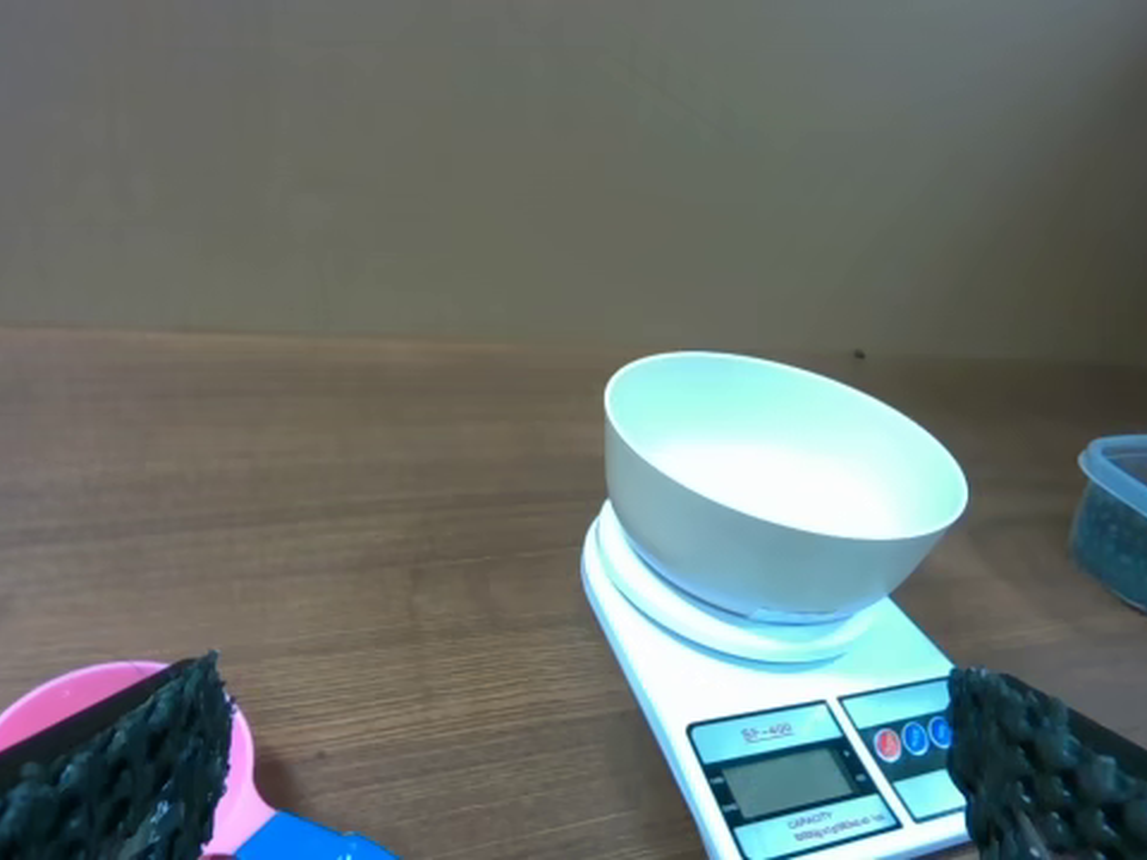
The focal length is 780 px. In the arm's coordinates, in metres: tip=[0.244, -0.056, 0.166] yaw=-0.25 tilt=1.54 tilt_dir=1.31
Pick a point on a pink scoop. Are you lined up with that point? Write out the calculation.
Pink scoop: at (60, 691)
Spot straight below the gripper: below the image
Gap right in the image ≈ -0.146 m
Gap up in the image ≈ 0.104 m
Image right, in the arm's axes = (cos(yaw), sin(yaw)) = (cos(-0.25), sin(-0.25)) = (0.969, -0.247)
Image up, in the arm's axes = (-sin(yaw), cos(yaw)) = (0.247, 0.969)
Move = gap right × image right + gap up × image up = -0.146 × (0.969, -0.247) + 0.104 × (0.247, 0.969) = (-0.116, 0.137) m
New position = tip + move = (0.244, -0.056) + (-0.116, 0.137) = (0.128, 0.081) m
Length of the move = √((-0.116)² + 0.137²) = 0.180 m
Lined up (within 0.02 m)? 0.180 ≥ 0.02, so no
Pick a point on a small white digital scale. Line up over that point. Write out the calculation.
Small white digital scale: at (792, 708)
Spot straight below the gripper: below the image
Gap right in the image ≈ 0.106 m
Gap up in the image ≈ 0.159 m
Image right, in the arm's axes = (cos(yaw), sin(yaw)) = (cos(-0.25), sin(-0.25)) = (0.969, -0.247)
Image up, in the arm's axes = (-sin(yaw), cos(yaw)) = (0.247, 0.969)
Move = gap right × image right + gap up × image up = 0.106 × (0.969, -0.247) + 0.159 × (0.247, 0.969) = (0.142, 0.128) m
New position = tip + move = (0.244, -0.056) + (0.142, 0.128) = (0.386, 0.072) m
Length of the move = √(0.142² + 0.128²) = 0.191 m
Already lined up (within 0.02 m)? 0.191 ≥ 0.02, so no
